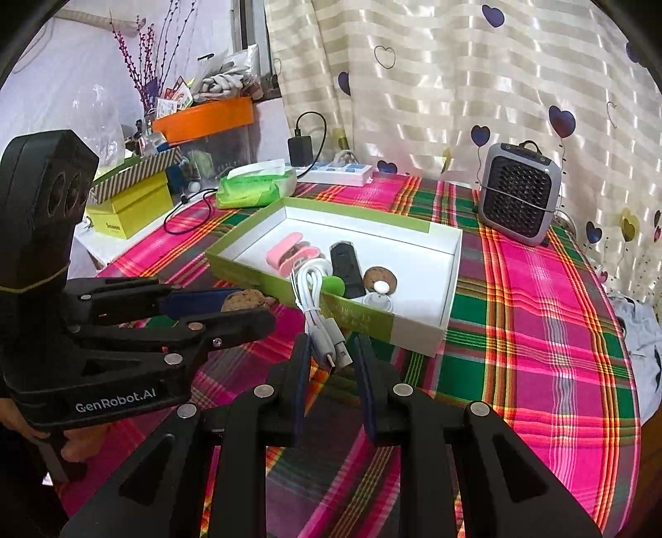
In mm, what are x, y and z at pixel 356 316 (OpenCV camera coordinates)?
(20, 29, 188)

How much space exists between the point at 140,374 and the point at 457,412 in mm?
105

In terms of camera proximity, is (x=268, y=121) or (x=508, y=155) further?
(x=268, y=121)

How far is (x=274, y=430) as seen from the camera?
6.6 cm

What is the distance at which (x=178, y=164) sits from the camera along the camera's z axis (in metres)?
0.554

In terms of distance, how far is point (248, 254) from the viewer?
29.7 cm

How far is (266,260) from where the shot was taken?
0.861 feet

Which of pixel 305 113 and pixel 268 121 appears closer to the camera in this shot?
pixel 305 113

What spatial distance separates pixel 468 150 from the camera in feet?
1.310

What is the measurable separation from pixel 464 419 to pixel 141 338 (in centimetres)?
12.2

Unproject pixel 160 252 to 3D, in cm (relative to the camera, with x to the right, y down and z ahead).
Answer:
(-26.2, -3.9, 33.1)

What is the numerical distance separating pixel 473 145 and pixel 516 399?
1.479 ft

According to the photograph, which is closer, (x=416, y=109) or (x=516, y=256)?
(x=516, y=256)

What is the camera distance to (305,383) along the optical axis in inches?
3.45

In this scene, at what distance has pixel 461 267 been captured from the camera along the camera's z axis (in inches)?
10.17

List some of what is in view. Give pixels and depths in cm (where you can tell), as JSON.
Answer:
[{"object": "white cable", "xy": [319, 319]}, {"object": "plaid tablecloth", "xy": [538, 331], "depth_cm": 17.7}]

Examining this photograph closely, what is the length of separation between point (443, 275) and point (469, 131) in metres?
0.333

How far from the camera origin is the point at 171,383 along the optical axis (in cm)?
7.0
